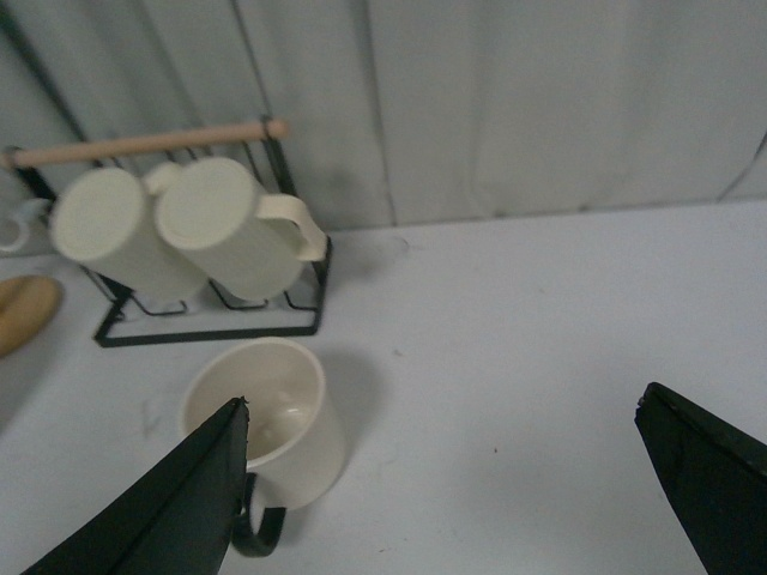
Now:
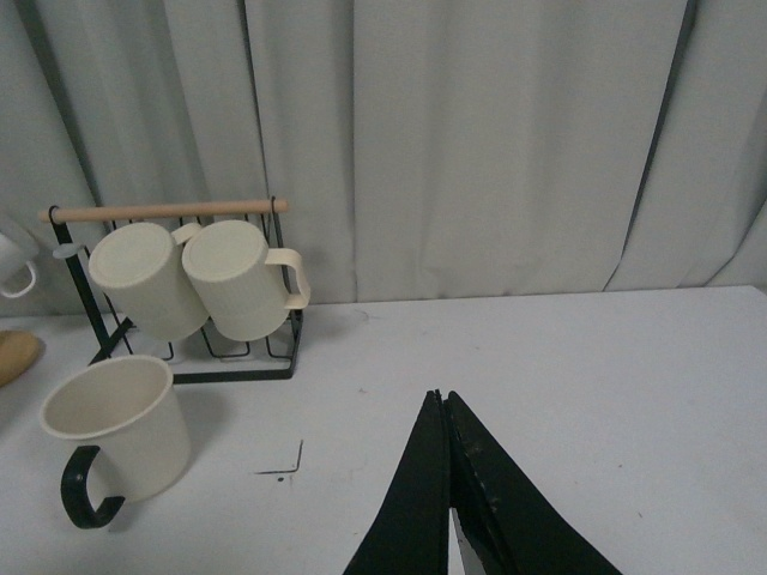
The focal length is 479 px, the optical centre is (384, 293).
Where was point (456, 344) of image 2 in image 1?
[515, 285]
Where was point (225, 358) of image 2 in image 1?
[244, 309]
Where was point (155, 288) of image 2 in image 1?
[132, 255]
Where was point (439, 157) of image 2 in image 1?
[493, 36]
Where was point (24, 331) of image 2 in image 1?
[43, 275]
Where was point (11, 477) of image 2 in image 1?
[31, 456]
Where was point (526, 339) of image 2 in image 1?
[607, 277]
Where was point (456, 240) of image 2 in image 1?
[518, 148]
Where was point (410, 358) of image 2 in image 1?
[457, 306]
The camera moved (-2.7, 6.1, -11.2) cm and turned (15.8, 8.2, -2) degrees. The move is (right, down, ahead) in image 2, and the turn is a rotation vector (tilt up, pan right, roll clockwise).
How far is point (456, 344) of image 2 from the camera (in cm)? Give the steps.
Match in image 1: (515, 285)
Lens distortion: small
Without the rotation = (515, 285) rotated by (-15.8, -8.2, 2) degrees = (444, 422)
Disparity in y = 422 - 344 = 78 px
Pixels from centre = 422 - 293 = 129 px
Depth = (focal length × move down - pixels from centre × move ahead) / disparity = (479 × 6.1 - 129 × (-11.2)) / 78 = (2921.9 - (-1444.8)) / 78 = 4366.7 / 78 = 56.0 cm
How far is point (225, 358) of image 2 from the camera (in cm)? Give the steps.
Match in image 1: (244, 309)
Lens distortion: small
Without the rotation = (244, 309) rotated by (-15.8, -8.2, 2) degrees = (153, 444)
Disparity in y = 444 - 358 = 86 px
Pixels from centre = 444 - 293 = 151 px
Depth = (focal length × move down - pixels from centre × move ahead) / disparity = (479 × 6.1 - 151 × (-11.2)) / 86 = (2921.9 - (-1691.2)) / 86 = 4613.1 / 86 = 53.6 cm
